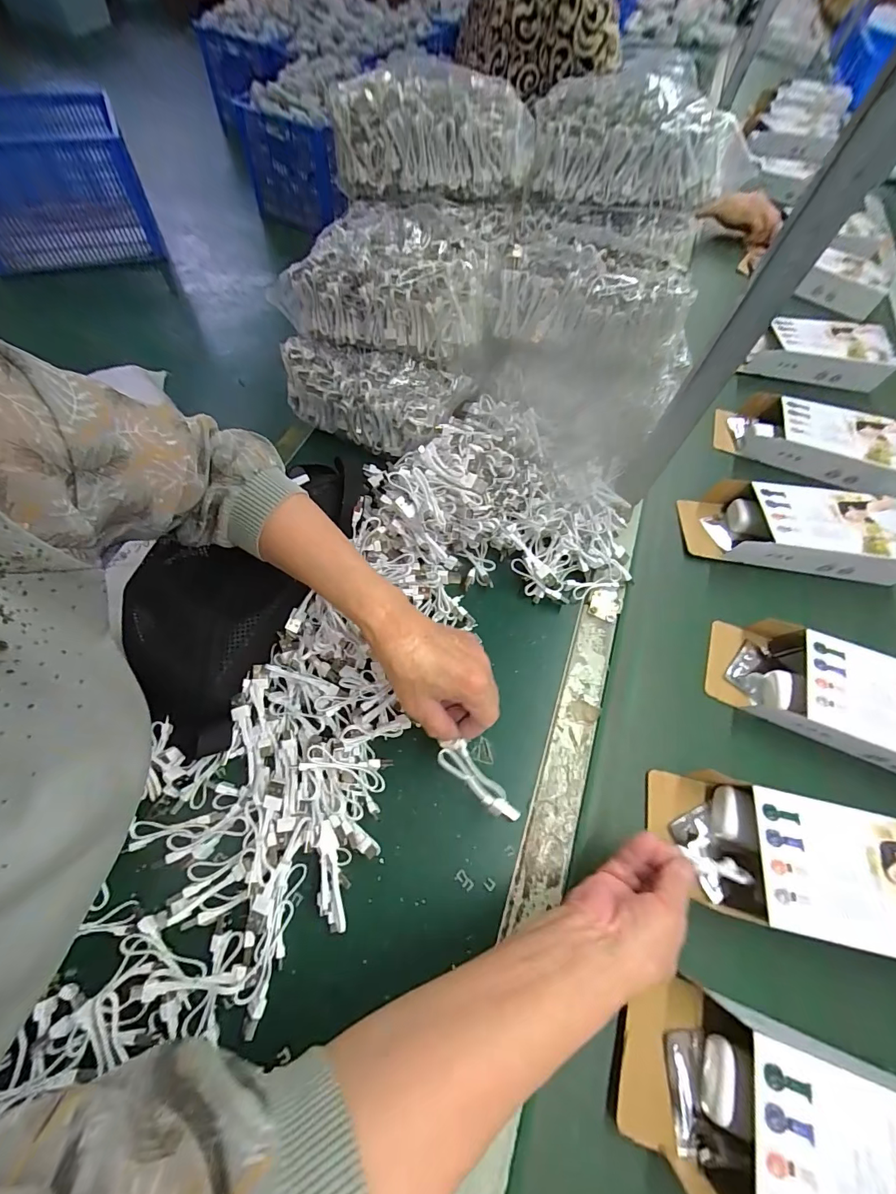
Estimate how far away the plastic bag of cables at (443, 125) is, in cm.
50.5
